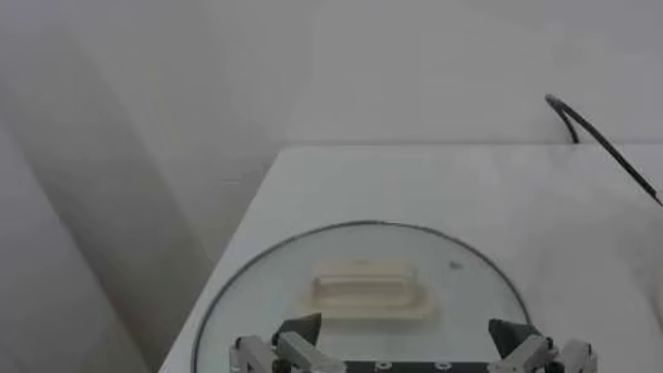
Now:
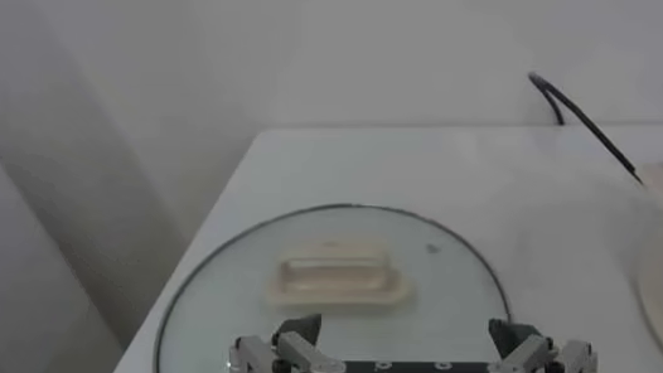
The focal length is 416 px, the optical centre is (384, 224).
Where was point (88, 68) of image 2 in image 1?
[124, 89]
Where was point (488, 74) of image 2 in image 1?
[506, 96]
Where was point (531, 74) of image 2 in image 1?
[548, 97]
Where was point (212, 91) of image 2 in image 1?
[239, 111]
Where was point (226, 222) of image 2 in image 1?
[255, 237]
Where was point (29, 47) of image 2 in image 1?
[71, 70]
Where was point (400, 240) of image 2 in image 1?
[423, 256]
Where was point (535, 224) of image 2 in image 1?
[554, 243]
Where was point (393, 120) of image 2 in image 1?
[413, 139]
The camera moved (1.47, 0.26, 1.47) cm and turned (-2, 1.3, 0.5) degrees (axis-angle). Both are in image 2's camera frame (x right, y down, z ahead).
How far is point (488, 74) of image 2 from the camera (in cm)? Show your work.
Same point in image 1: (506, 96)
Lens distortion: small
With the camera's turn undone = (506, 96) rotated by (2, -1.3, -0.5) degrees = (496, 80)
Shift in x = 496 - 488 = 8 px, too small to triangulate
Depth ~ 56.4 cm
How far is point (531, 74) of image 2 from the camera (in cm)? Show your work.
Same point in image 1: (548, 97)
Lens distortion: small
With the camera's turn undone = (548, 97) rotated by (2, -1.3, -0.5) degrees = (538, 81)
Shift in x = 538 - 531 = 7 px, too small to triangulate
Depth ~ 55.4 cm
